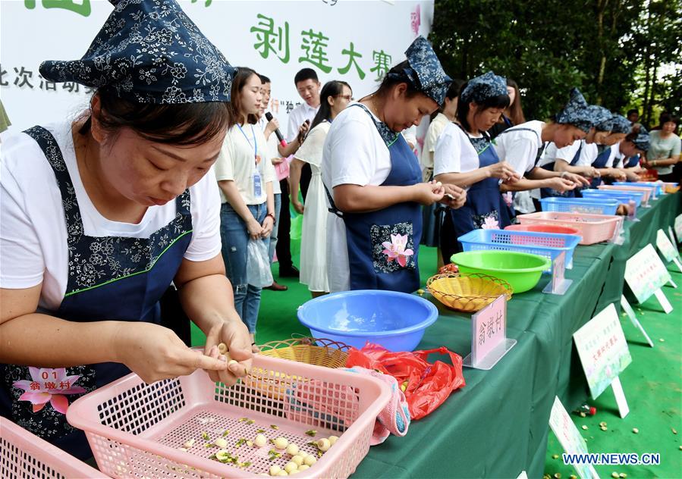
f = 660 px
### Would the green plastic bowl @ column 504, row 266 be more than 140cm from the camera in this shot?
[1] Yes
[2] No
1

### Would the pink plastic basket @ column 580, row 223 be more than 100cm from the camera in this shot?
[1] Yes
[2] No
1

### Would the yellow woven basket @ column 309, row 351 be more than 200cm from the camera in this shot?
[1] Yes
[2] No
2

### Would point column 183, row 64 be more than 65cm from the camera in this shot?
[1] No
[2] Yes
2

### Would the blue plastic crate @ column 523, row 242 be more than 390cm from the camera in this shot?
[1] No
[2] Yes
1

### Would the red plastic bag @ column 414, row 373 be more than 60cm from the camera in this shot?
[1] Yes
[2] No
1

